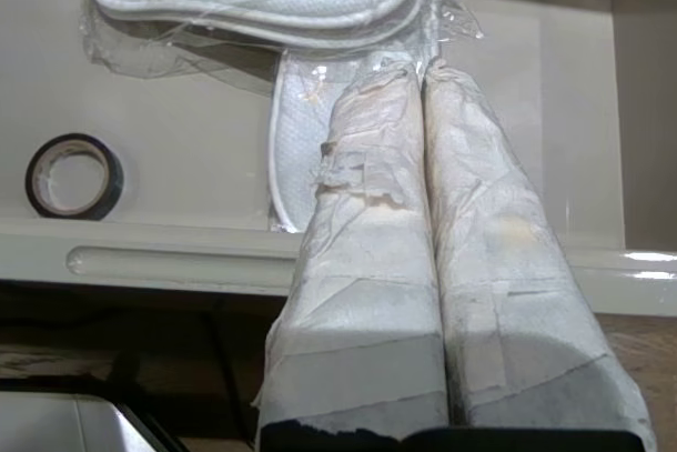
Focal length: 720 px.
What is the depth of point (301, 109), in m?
0.456
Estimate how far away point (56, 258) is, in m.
0.336
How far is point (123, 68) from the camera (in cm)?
49.3
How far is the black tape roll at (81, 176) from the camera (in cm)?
47.7
